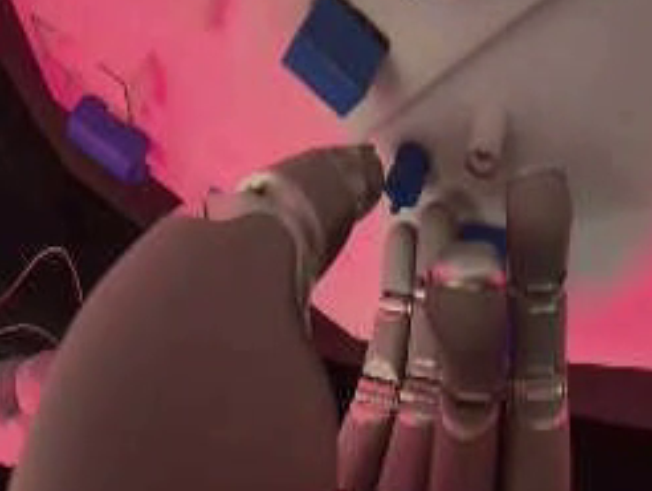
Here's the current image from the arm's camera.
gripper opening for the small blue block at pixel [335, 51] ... 2.0 centimetres
